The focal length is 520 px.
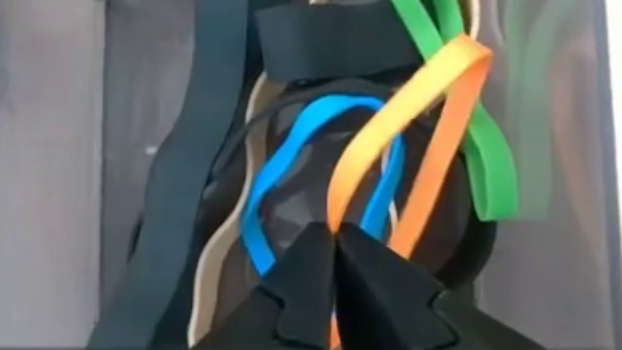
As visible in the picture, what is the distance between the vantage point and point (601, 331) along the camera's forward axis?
0.466ft

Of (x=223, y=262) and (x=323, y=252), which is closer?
(x=323, y=252)

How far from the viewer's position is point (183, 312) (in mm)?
136

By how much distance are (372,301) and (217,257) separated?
3.27 inches

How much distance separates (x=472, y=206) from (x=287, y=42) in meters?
0.066

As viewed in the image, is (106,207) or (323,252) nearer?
(323,252)

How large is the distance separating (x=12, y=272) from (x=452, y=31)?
0.163 m

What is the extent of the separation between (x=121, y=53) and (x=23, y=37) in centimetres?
4.1

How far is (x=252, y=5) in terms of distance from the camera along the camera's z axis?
12.9 centimetres

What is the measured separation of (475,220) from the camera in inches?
5.68

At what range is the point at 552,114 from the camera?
147 mm

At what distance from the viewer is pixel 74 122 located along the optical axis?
17.3 centimetres

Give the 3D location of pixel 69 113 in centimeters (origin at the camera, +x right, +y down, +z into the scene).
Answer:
(-8.4, -2.1, 17.4)

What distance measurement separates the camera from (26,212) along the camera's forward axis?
17.5cm

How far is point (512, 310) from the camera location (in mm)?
146

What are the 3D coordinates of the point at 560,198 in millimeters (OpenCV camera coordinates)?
(67, 6, 146)

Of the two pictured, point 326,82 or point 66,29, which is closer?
point 326,82

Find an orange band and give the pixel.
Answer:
(417, 106)
